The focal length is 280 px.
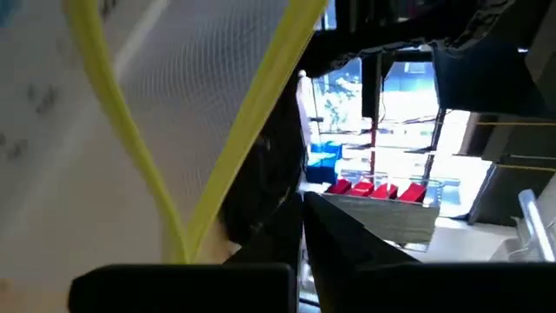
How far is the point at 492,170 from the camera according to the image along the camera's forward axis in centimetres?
339.9

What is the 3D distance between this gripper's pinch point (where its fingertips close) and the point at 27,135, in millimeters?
242

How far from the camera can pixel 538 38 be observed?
265.1 cm

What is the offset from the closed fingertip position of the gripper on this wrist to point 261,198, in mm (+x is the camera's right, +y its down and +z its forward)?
(-43, 58, 410)

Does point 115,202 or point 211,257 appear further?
point 211,257

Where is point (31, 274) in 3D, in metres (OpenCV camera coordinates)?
(-0.205, 0.097, 0.230)

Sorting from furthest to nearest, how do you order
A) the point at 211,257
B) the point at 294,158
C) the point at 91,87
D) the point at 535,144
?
the point at 535,144, the point at 294,158, the point at 211,257, the point at 91,87

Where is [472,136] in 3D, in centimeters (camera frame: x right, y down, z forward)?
(234.8, -25.9, 339.1)

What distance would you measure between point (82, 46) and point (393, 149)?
388.2cm

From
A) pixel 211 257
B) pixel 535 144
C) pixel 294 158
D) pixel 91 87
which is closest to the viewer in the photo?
pixel 91 87

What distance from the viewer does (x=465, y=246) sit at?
3.548 m

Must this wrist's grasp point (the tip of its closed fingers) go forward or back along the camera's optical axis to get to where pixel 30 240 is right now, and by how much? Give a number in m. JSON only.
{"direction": "forward", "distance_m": 0.119}

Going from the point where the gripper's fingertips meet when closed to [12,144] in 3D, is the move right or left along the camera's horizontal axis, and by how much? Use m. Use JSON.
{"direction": "left", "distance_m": 0.215}

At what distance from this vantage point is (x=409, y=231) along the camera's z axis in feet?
11.358

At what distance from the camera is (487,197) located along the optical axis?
3.538 m

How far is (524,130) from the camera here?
3.119m

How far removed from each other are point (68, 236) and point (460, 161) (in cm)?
413.9

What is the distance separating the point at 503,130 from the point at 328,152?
201.3cm

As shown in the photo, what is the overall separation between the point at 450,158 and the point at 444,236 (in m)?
1.035

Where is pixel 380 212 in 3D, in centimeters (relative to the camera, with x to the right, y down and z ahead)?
(123.7, 67.8, 344.2)

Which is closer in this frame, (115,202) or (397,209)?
(115,202)

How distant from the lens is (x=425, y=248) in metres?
3.619

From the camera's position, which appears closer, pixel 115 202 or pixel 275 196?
pixel 115 202

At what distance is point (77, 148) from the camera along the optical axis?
0.259 meters

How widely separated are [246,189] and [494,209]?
423.5 cm

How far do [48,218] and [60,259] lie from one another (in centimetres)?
4.1

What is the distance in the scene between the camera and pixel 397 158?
12.410ft
